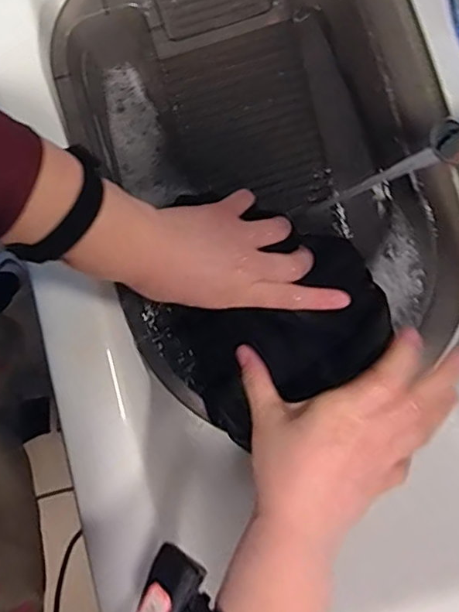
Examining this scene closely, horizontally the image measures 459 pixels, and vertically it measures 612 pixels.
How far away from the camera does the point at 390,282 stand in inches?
22.43

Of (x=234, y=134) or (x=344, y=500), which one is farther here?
(x=234, y=134)

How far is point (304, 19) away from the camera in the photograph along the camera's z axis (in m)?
0.565

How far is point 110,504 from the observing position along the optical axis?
1.489 feet

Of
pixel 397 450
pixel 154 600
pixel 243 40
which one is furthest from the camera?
pixel 243 40

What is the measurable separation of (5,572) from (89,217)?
0.180 m

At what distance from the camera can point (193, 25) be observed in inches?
18.49

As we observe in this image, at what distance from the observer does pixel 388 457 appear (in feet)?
1.393

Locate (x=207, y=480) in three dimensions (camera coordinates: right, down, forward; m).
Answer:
(-0.027, 0.151, 0.563)

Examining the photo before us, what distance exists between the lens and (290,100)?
52.1 centimetres

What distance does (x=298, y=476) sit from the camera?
0.391 metres

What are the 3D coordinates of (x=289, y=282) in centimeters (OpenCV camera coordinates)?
(4.2, -2.2, 42.8)

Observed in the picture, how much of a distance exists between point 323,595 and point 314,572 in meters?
0.012

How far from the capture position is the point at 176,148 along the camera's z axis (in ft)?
1.719

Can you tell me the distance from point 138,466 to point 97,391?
64 millimetres

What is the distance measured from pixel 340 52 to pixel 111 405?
0.449m

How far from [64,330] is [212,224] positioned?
15.3 cm

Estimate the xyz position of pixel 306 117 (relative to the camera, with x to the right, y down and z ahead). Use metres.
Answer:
(0.078, -0.192, 0.537)

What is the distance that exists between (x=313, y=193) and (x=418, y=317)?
148mm

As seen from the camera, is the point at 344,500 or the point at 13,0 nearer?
the point at 344,500

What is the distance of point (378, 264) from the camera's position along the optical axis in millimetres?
575

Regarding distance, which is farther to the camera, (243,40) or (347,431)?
(243,40)

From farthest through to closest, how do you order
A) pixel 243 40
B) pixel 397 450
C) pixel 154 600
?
pixel 243 40 > pixel 397 450 > pixel 154 600
